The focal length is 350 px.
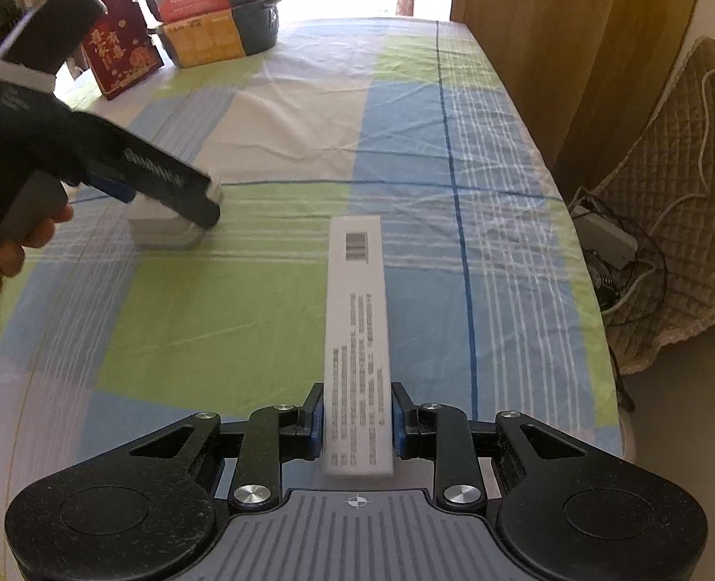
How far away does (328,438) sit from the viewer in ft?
0.37

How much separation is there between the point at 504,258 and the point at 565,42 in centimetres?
59.2

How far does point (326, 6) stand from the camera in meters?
1.27

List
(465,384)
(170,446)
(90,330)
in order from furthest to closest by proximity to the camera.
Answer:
(90,330) → (465,384) → (170,446)

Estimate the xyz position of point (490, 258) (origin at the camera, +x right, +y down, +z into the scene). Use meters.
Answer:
(0.085, -0.021, 0.217)

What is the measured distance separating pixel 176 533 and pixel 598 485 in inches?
3.00

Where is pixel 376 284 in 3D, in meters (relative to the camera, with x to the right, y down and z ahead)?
(0.008, -0.003, 0.145)

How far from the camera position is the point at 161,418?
6.57 inches

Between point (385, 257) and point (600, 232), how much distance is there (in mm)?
565

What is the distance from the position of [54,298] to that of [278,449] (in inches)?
10.59

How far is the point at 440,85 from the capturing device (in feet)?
1.12

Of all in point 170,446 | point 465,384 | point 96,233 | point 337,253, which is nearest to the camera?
point 170,446

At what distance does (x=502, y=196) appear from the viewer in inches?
9.73

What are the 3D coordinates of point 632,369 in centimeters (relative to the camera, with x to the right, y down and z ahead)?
(49.4, 13.5, 49.2)

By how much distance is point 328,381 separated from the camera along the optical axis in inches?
4.84

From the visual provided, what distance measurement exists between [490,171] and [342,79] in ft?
0.67

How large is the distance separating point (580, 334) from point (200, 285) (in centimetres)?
23.9

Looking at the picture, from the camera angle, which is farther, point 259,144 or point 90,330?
point 259,144

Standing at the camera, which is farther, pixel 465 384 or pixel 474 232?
pixel 474 232

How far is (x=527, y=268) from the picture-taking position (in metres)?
0.21

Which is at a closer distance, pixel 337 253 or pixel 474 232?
pixel 337 253

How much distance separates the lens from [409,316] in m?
0.20

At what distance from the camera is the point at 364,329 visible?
134 millimetres
